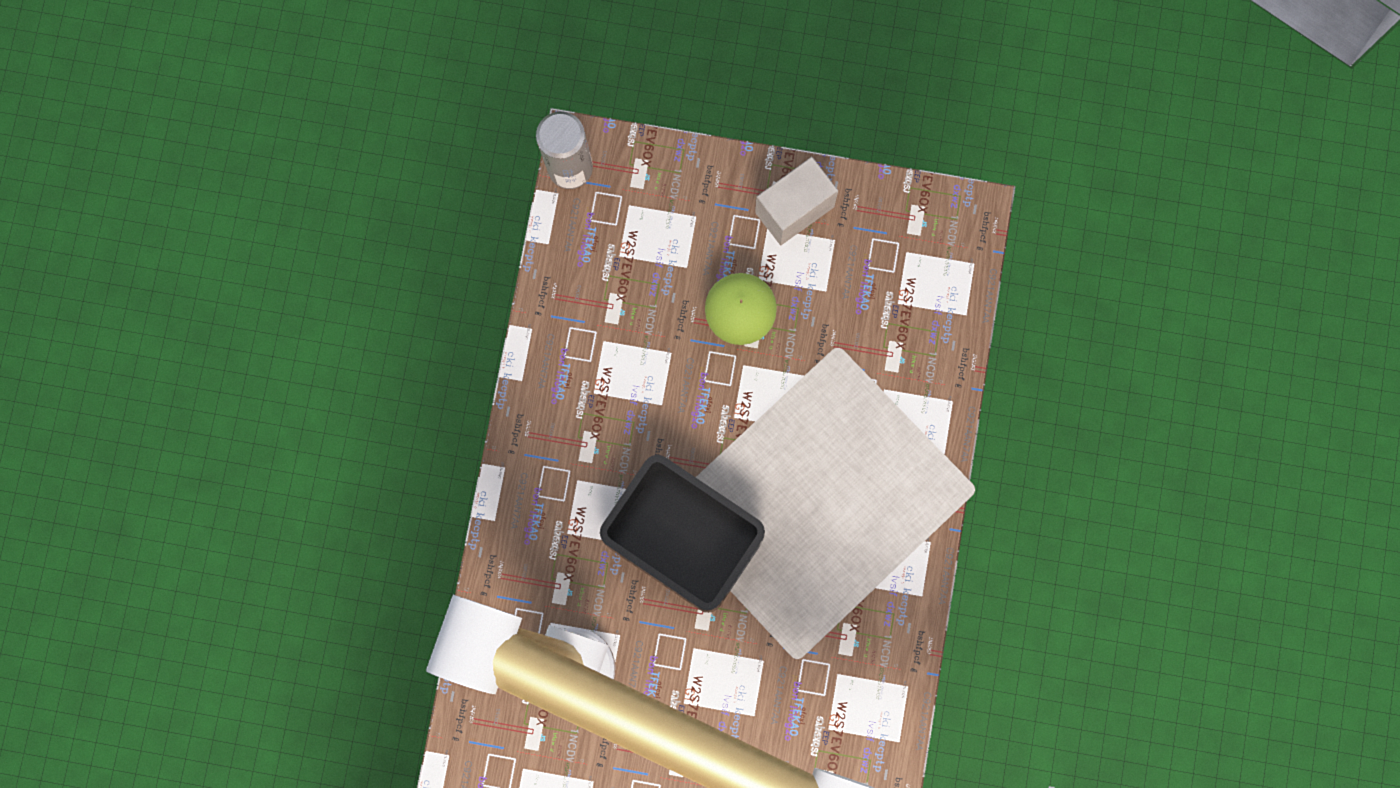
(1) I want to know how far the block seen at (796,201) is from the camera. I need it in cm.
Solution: 198
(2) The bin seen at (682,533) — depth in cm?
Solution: 199
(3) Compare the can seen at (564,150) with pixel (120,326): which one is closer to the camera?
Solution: can seen at (564,150)
